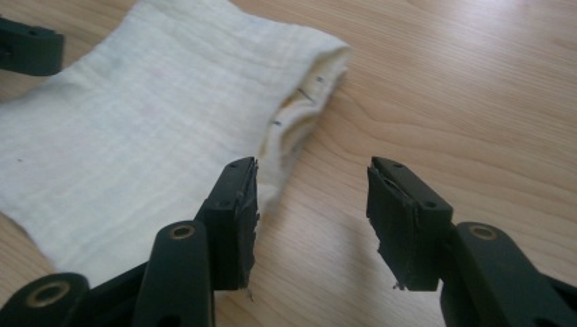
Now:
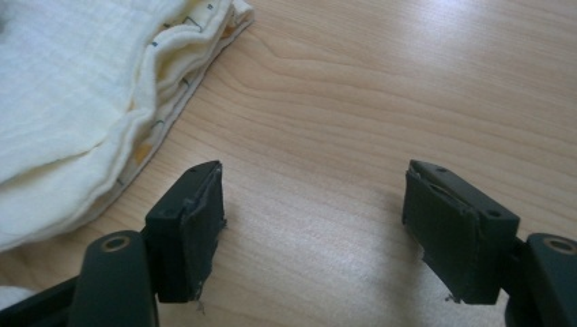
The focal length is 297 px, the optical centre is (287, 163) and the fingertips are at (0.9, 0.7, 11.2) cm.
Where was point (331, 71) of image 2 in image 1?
[427, 137]
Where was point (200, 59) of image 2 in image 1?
[309, 128]
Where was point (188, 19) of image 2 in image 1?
[300, 92]
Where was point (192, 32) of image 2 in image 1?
[307, 107]
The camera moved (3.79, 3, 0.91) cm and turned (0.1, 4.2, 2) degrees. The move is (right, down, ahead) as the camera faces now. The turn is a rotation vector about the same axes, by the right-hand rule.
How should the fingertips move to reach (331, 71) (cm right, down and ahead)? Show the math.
Same point in image 1: (427, 137)
Lens distortion: small
Without the rotation = (427, 137) rotated by (-0.1, -4.2, -2) degrees = (400, 134)
Disparity in x = 400 - 331 = 69 px
Pixels from centre = 400 - 287 = 113 px
Depth = (focal length * move right - pixels from centre * move ahead) / disparity = (297 * 3.79 - 113 * 0.91) / 69 = (1125.63 - 102.83) / 69 = 1022.8 / 69 = 14.8 cm
Right of the camera = (x - centre x) * depth / focal length = (331 - 287) * 14.8 / 297 = 2.2 cm
Down from the camera = (y - centre y) * depth / focal length = (71 - 163) * 14.8 / 297 = -4.6 cm
Offset = (right, down, depth) - fingertips = (2.2, -4.6, 14.8) - (0.9, 0.7, 11.2) = (1.3, -5.3, 3.6) cm
Between the fingers? no
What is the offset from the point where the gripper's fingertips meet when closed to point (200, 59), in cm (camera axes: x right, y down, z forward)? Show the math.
Same point in image 1: (309, 128)
Lens distortion: small
Without the rotation = (309, 128) rotated by (-0.1, -4.2, -2) degrees = (286, 128)
Disparity in x = 286 - 200 = 86 px
Pixels from centre = 286 - 287 = -1 px
Depth = (focal length * move right - pixels from centre * move ahead) / disparity = (297 * 3.79 - (-1) * 0.91) / 86 = (1125.63 - (-0.91)) / 86 = 1126.54 / 86 = 13.1 cm
Right of the camera = (x - centre x) * depth / focal length = (200 - 287) * 13.1 / 297 = -3.8 cm
Down from the camera = (y - centre y) * depth / focal length = (59 - 163) * 13.1 / 297 = -4.6 cm
Offset = (right, down, depth) - fingertips = (-3.8, -4.6, 13.1) - (0.9, 0.7, 11.2) = (-4.7, -5.3, 1.9) cm
Between the fingers? no
